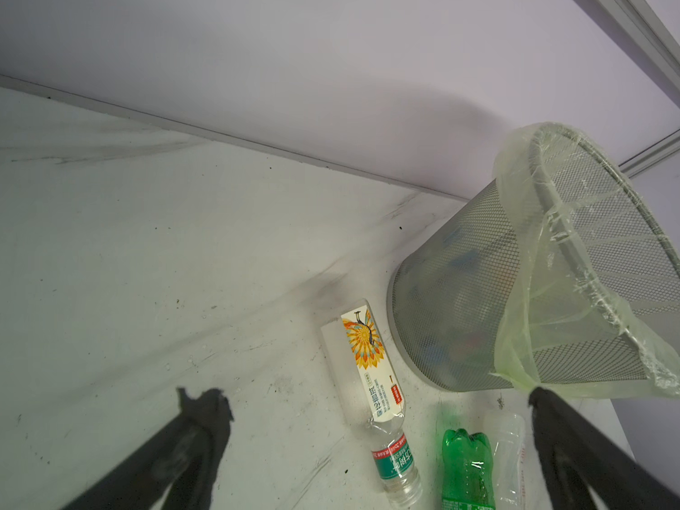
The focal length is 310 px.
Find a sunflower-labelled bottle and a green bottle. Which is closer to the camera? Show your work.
Sunflower-labelled bottle: pixel (370, 395), depth ≈ 32.7 cm
Green bottle: pixel (467, 456), depth ≈ 36.7 cm
Compare the depths: 32.7 < 36.7
Answer: sunflower-labelled bottle
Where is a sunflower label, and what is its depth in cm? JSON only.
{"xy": [359, 322], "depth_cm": 35.0}
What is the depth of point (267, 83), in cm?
41.2
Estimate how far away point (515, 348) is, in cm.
27.5
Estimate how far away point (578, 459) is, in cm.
7.5
